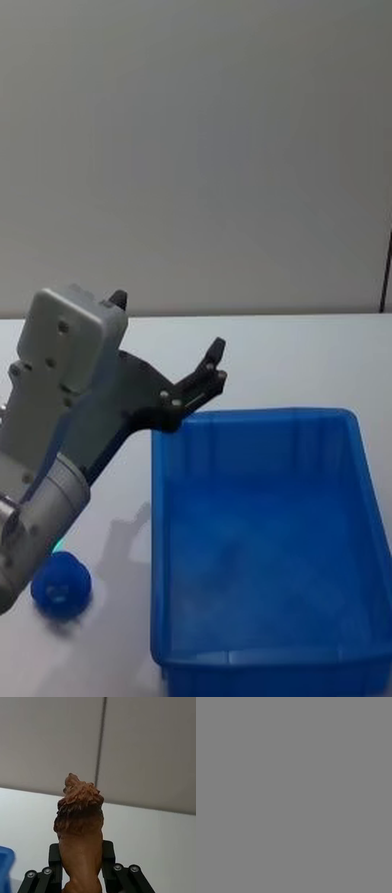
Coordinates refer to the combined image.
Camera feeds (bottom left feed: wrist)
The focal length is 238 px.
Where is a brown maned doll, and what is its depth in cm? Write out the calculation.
Position in the image: (78, 818)
Edges: (57, 836), (102, 837)
Span in pixels = √((102 − 57)² + (837 − 836)²) = 45 px
Real span ≈ 3.0 cm
Distance from the camera = focal length × real span ÷ span in pixels = 238 × 3.0 ÷ 45 = 15.9 cm
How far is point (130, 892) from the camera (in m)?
0.128
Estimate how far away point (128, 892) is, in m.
0.128
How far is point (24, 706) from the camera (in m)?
0.447
